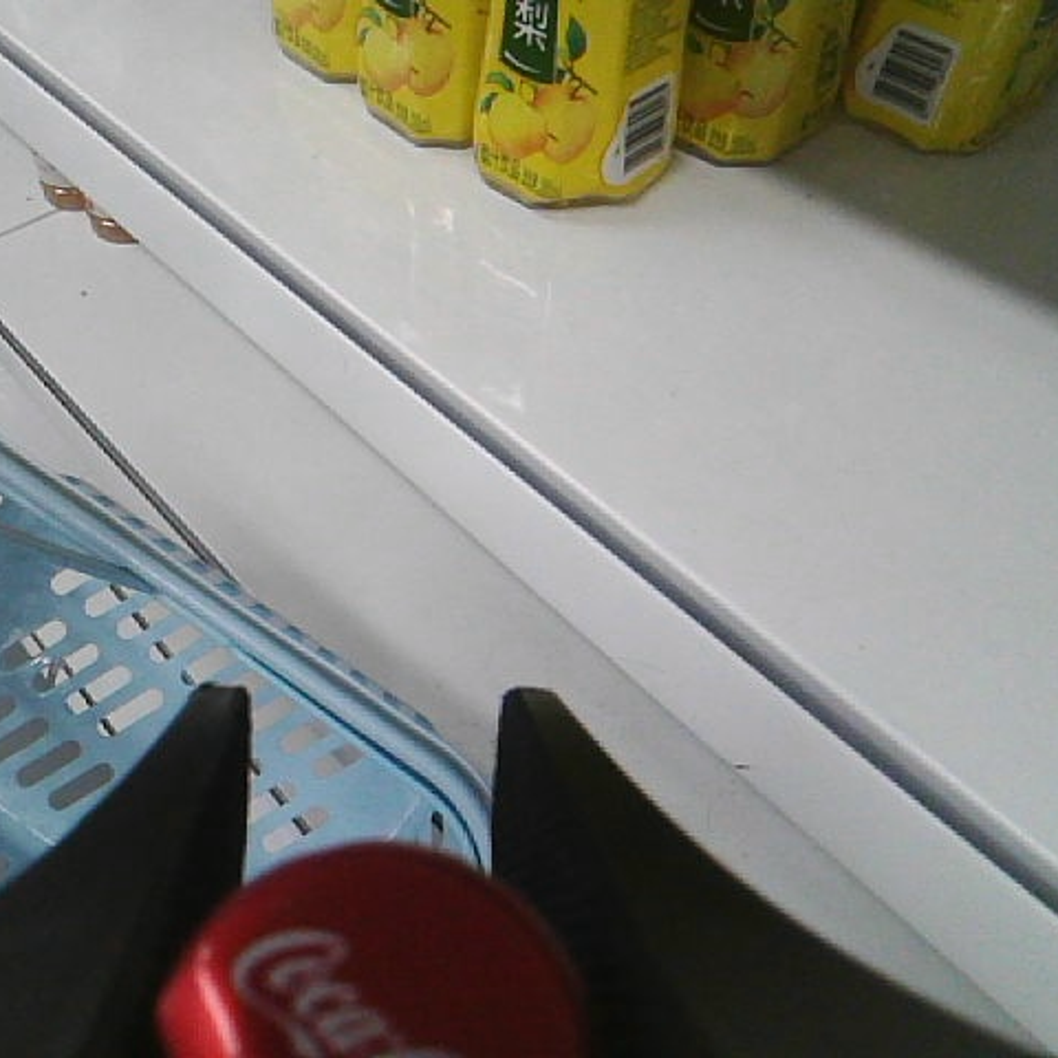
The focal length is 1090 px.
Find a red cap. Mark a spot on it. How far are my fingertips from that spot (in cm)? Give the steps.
Where the fingertips would meet: pixel (378, 768), depth ≈ 12.0 cm
Red cap: pixel (366, 948), depth ≈ 7.1 cm
Forward = object depth - fingertip depth = 7.1 - 12.0 = -4.9 cm
Right of the fingertips ≈ -0.1 cm
Down from the fingertips ≈ -0.1 cm
Straight-line distance = √(forward² + right² + down²) = √((-4.9)² + (-0.1)² + (-0.1)²) = 4.9 cm
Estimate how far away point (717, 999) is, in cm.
6.4
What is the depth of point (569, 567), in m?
0.30
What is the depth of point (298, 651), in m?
0.34
